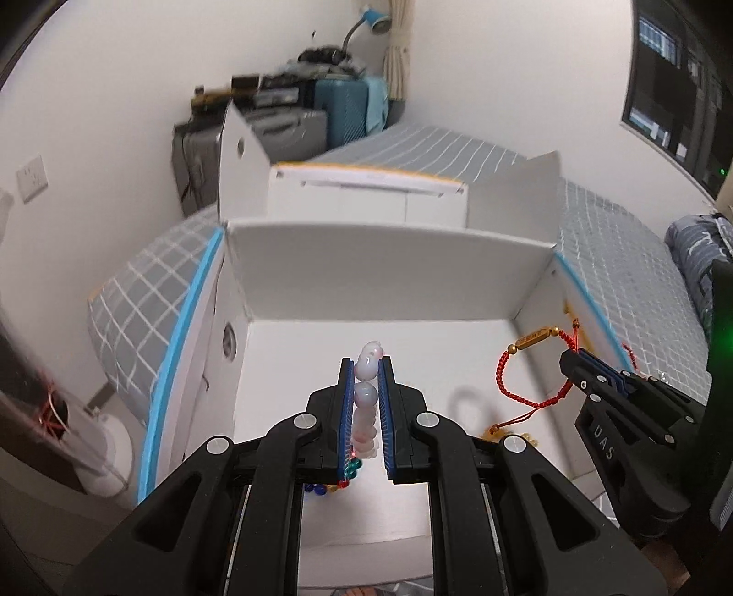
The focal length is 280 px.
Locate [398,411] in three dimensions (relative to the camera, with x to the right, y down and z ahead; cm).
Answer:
(1.0, 3.4, 8.2)

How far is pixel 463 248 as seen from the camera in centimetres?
24.8

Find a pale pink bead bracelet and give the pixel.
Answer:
[365, 394]

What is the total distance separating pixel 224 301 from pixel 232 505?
191mm

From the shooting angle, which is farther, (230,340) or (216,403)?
(230,340)

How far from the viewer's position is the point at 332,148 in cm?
87.8

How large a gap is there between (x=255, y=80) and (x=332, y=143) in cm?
35.8

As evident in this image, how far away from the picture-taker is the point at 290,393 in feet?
0.788

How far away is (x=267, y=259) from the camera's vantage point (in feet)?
0.770

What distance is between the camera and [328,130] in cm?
82.7

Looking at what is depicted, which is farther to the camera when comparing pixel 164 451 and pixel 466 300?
pixel 466 300

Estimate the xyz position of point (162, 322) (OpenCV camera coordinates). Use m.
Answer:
(-0.237, 0.025, 0.269)

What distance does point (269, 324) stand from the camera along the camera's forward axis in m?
0.289

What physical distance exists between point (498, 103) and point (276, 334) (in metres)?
1.239

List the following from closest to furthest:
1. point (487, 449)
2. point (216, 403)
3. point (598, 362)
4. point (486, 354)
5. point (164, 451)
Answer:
point (487, 449) → point (164, 451) → point (598, 362) → point (216, 403) → point (486, 354)

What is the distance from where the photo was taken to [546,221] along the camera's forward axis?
0.889 feet

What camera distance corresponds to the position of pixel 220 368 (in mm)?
198

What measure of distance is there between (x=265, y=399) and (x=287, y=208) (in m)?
0.304
